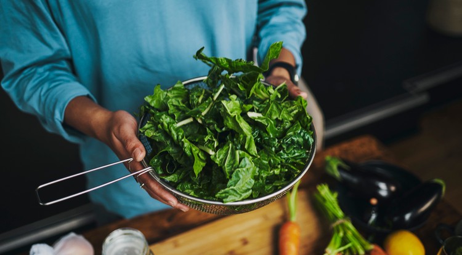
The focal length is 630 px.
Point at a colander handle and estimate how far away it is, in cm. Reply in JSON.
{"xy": [93, 188], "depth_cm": 80.6}
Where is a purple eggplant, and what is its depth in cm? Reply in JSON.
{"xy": [362, 180], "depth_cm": 117.5}
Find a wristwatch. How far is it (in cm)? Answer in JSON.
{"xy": [286, 67], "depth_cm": 108.9}
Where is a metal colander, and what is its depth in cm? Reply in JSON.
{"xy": [185, 196], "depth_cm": 86.2}
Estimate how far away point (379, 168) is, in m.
1.23
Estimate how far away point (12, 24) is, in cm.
100.5
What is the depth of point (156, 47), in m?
1.05
